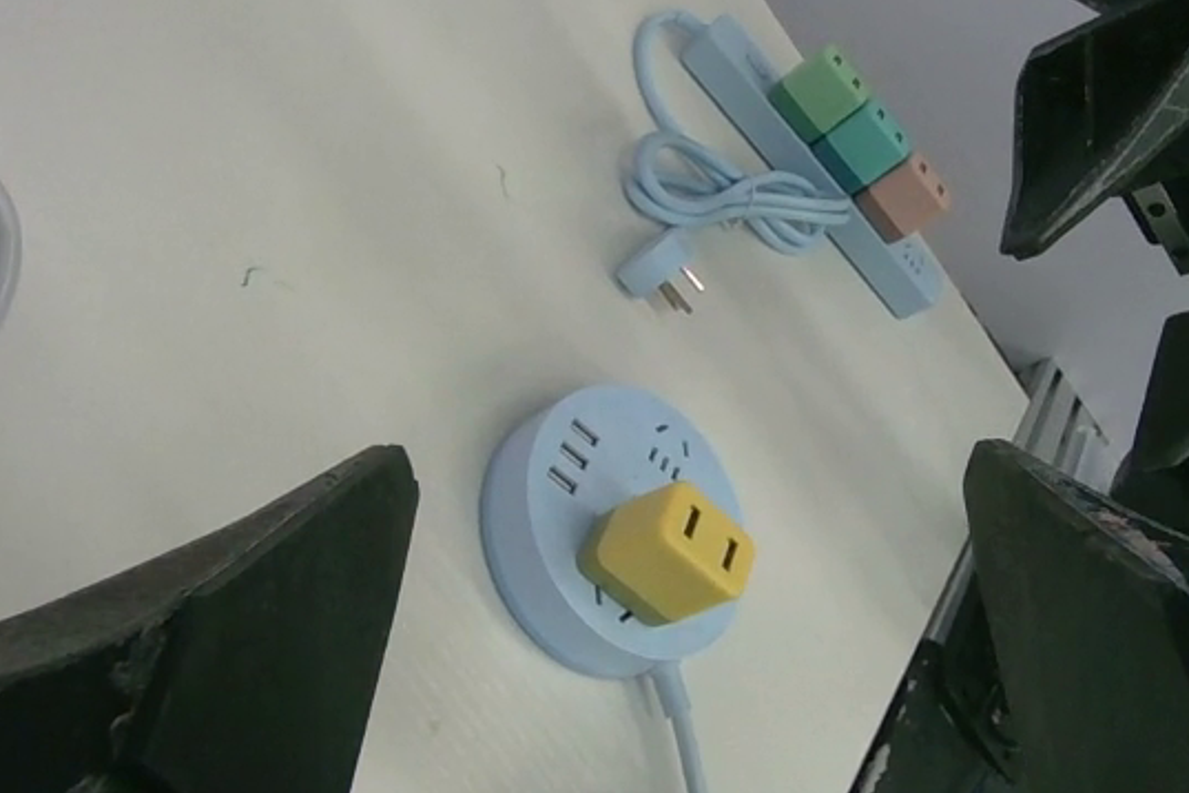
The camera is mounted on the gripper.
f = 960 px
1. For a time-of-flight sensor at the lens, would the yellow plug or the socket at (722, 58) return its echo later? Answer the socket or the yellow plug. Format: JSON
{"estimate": "the socket"}
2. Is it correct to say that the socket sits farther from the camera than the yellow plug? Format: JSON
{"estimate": "yes"}
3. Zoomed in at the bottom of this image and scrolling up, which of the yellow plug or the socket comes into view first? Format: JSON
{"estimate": "the yellow plug"}
